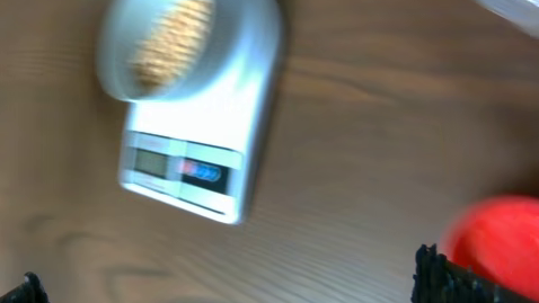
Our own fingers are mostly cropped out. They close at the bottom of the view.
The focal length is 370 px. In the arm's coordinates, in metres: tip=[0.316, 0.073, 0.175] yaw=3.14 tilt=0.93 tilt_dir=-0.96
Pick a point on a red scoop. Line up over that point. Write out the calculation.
Red scoop: at (518, 235)
Spot straight below the gripper: (396, 288)
Offset right in the picture ≈ 0.067 m
Offset up in the picture ≈ 0.027 m
Picture right, in the arm's axes = (cos(yaw), sin(yaw)) = (cos(3.14), sin(3.14)) = (-1.000, 0.002)
Picture up, in the arm's axes = (-sin(yaw), cos(yaw)) = (-0.002, -1.000)
Move = offset right × picture right + offset up × picture up = 0.067 × (-1.000, 0.002) + 0.027 × (-0.002, -1.000) = (-0.067, -0.027) m
Goal = tip + move = (0.316, 0.073) + (-0.067, -0.027) = (0.249, 0.046) m
Distance to move = √((-0.067)² + (-0.027)²) = 0.072 m
Lined up before the move (within 0.02 m)? 0.072 ≥ 0.02, so no
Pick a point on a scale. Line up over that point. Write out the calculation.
Scale: at (192, 135)
Spot straight below the gripper: (396, 288)
Offset right in the picture ≈ -0.149 m
Offset up in the picture ≈ 0.130 m
Picture right, in the arm's axes = (cos(yaw), sin(yaw)) = (cos(3.14), sin(3.14)) = (-1.000, 0.002)
Picture up, in the arm's axes = (-sin(yaw), cos(yaw)) = (-0.002, -1.000)
Move = offset right × picture right + offset up × picture up = -0.149 × (-1.000, 0.002) + 0.130 × (-0.002, -1.000) = (0.149, -0.130) m
Goal = tip + move = (0.316, 0.073) + (0.149, -0.130) = (0.465, -0.057) m
Distance to move = √(0.149² + (-0.130)²) = 0.198 m
Lined up before the move (within 0.02 m)? 0.198 ≥ 0.02, so no
